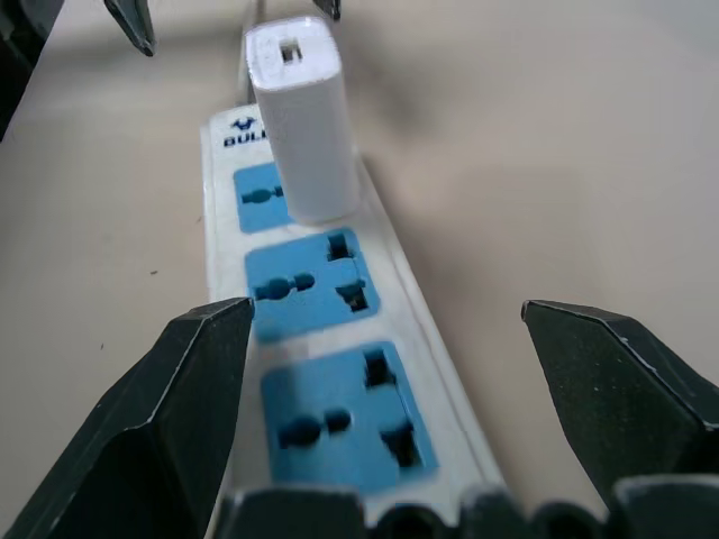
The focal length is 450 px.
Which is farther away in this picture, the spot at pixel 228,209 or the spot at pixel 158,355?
the spot at pixel 228,209
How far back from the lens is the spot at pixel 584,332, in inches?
3.1 inches
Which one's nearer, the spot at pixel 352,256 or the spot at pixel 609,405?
the spot at pixel 609,405
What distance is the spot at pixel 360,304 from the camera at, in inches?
4.9 inches
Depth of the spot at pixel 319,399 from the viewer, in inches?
3.7 inches
